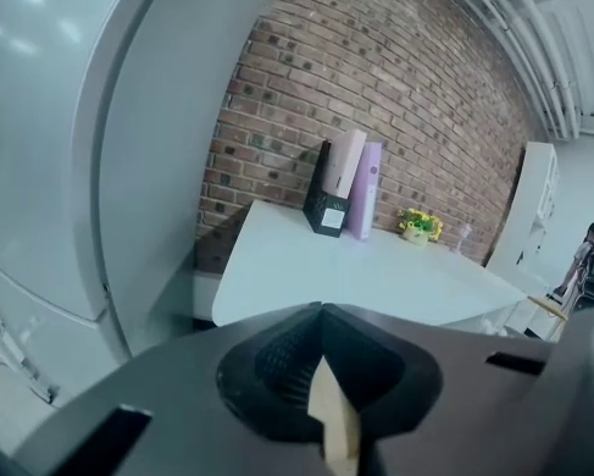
From this vantage point, how far off is pixel (359, 271)? Report lengths in millimeters. Tell me briefly.
Close to 435 mm.
From this vantage point, how far off is pixel (466, 186)? Report lengths in millimeters. Tell me briefly.
Close to 940 mm.
From this vantage point, how far off is pixel (299, 79)? Report lengths in millimeters. Tell me briefly.
Close to 591 mm.
From this vantage point, how far off is pixel (372, 264)? Report lengths in millimeters. Tell me briefly.
Close to 490 mm.
From this vantage point, how far off is pixel (462, 166)? Report lengths in millimeters. Tell me briefly.
Close to 871 mm.
